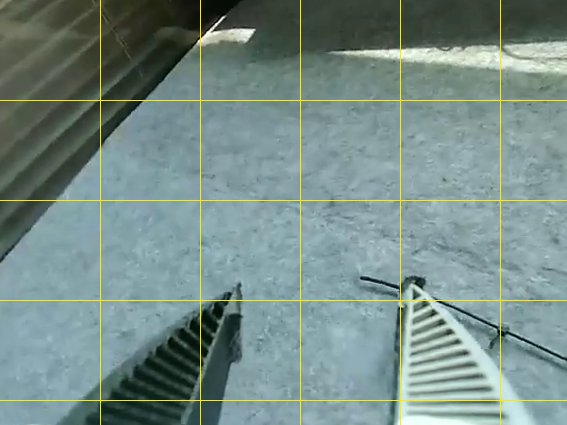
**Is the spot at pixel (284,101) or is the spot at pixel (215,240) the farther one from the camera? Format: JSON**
{"answer": "spot at pixel (284,101)"}

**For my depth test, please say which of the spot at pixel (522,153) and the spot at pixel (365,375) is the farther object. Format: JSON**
{"answer": "spot at pixel (522,153)"}

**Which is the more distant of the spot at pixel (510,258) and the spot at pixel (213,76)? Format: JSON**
{"answer": "spot at pixel (213,76)"}

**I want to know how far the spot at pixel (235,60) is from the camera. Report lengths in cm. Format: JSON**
{"answer_cm": 46.1}

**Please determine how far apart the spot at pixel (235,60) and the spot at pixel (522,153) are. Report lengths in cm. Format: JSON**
{"answer_cm": 28.2}

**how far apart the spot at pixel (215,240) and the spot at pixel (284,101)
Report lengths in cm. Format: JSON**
{"answer_cm": 14.0}

